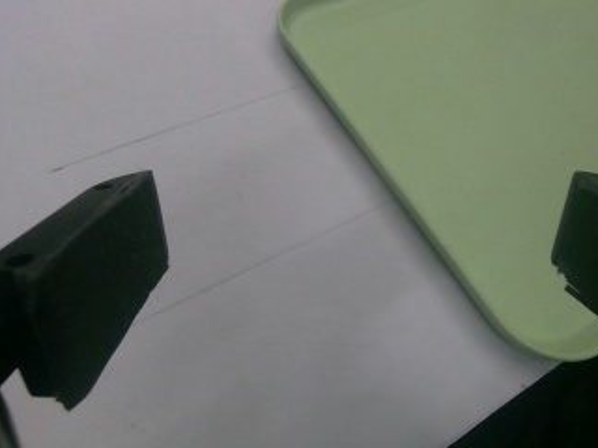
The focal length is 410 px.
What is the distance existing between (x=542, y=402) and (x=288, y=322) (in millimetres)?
113

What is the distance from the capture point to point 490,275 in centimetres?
18.8

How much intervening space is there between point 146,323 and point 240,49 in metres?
0.168

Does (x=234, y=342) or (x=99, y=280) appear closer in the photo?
(x=99, y=280)

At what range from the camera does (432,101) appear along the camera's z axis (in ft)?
0.766

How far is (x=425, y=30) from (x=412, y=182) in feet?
0.391

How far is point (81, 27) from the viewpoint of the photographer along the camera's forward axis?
0.813 feet

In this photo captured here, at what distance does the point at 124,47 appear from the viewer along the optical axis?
0.243 metres

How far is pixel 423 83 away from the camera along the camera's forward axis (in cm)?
23.9

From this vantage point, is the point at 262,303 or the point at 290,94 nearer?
the point at 262,303

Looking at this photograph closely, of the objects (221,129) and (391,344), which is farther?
(221,129)

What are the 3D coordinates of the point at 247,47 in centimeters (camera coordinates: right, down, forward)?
(-3.1, -10.8, 24.9)

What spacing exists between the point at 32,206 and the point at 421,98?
20.9 centimetres

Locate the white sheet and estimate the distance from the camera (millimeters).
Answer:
[217, 232], 192 millimeters

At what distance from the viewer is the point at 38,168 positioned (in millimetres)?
202

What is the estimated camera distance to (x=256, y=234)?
19.3 centimetres

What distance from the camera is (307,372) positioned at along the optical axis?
16.5cm

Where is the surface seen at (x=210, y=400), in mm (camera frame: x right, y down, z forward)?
(-34, 68, 159)
